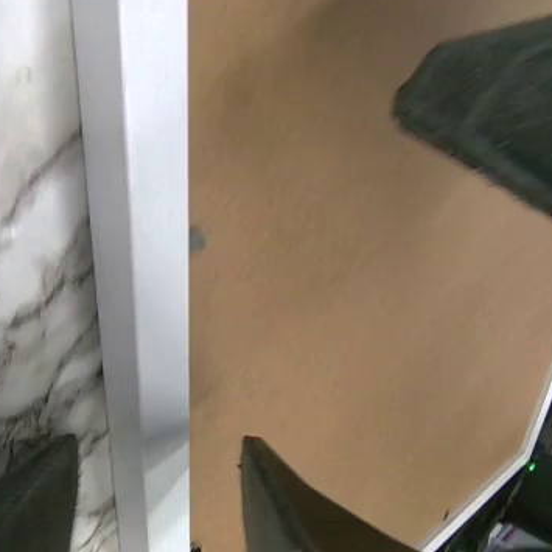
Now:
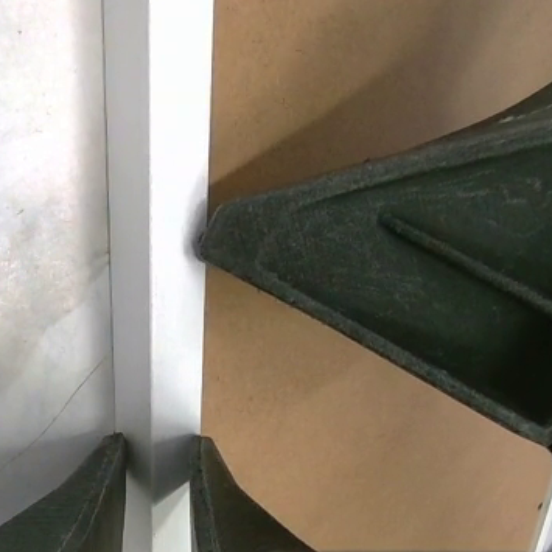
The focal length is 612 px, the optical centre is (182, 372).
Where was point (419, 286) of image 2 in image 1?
moved
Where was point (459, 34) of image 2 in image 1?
out of view
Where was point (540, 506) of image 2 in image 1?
out of view
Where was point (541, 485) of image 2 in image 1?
out of view
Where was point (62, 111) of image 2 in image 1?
out of view
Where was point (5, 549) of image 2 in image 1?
on the gripper
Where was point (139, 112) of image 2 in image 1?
out of view
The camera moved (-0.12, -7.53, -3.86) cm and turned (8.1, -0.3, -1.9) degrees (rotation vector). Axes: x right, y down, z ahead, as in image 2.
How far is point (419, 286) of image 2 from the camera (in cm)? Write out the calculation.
In image 1: it moved, so can't triangulate
Estimated depth: about 12.1 cm
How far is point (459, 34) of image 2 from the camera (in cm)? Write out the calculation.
In image 1: out of view, so can't triangulate
Estimated depth: about 17.8 cm
